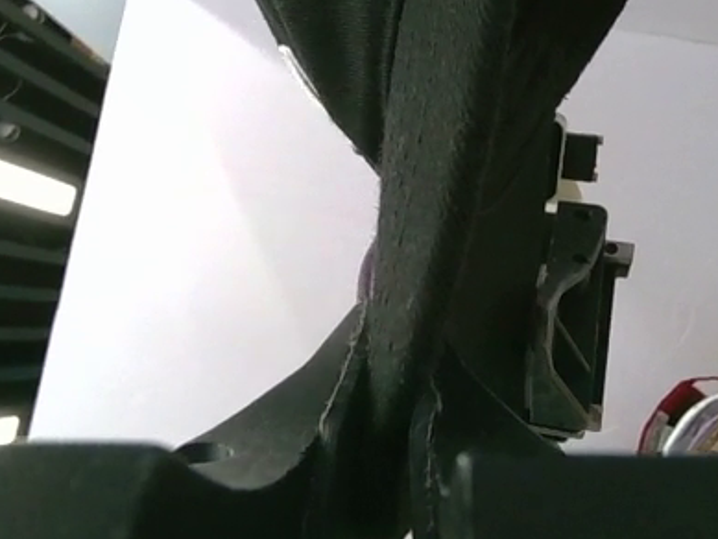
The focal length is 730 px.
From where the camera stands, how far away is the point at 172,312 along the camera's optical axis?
0.974 m

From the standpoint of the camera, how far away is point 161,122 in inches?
38.89

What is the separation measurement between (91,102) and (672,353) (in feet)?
8.476

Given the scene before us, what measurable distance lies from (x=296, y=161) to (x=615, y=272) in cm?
68.1

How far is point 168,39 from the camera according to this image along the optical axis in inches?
38.98

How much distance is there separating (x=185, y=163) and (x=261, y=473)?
3.122 ft

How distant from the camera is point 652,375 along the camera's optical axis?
850 mm

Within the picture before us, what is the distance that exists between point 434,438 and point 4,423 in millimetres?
3163

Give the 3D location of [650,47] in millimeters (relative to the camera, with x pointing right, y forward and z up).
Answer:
(368, 870, 281)

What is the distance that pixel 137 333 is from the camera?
3.223 feet

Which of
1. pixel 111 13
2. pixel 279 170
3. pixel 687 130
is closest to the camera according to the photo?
pixel 687 130

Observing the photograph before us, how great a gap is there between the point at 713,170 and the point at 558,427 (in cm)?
71.4

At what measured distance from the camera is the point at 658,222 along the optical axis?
2.813 ft

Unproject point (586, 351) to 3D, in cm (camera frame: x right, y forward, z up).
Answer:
(9.3, 29.0, -3.4)

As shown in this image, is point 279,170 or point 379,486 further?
point 279,170

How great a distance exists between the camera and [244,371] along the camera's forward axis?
950mm

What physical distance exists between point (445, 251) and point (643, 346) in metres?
0.843

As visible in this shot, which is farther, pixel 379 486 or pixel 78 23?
pixel 78 23

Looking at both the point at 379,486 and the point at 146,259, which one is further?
the point at 146,259

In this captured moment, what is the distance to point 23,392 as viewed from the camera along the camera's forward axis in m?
2.944

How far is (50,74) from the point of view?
267.5cm

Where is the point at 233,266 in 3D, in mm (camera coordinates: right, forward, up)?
(-161, 961, 4)

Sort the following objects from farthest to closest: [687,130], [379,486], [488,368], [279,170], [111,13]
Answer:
[111,13] → [279,170] → [687,130] → [488,368] → [379,486]
